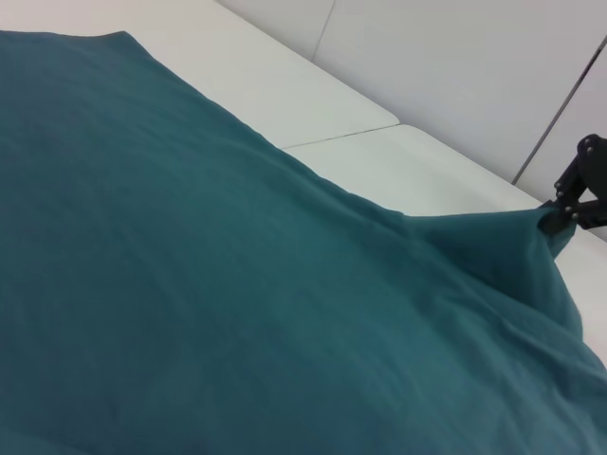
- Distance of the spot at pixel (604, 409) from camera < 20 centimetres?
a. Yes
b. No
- b
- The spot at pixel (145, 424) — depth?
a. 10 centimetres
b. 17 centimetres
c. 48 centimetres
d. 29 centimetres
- d
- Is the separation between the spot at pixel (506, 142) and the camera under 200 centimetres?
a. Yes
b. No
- a
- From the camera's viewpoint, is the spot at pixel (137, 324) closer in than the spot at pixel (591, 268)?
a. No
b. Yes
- b
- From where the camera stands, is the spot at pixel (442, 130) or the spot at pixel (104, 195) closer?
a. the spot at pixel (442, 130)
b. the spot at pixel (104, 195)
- b
